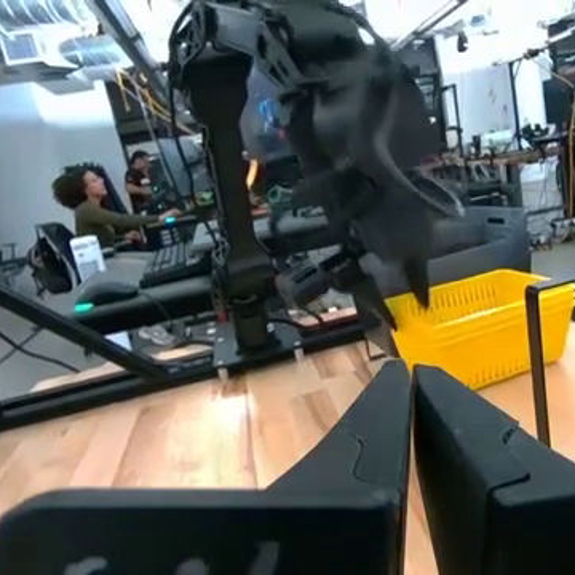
Input: To center the gripper on the yellow basket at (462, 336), go left or right?
Output: right
Input: How far must I push the gripper forward so the fingertips line up with the yellow basket?
Output: roughly 30.3 centimetres
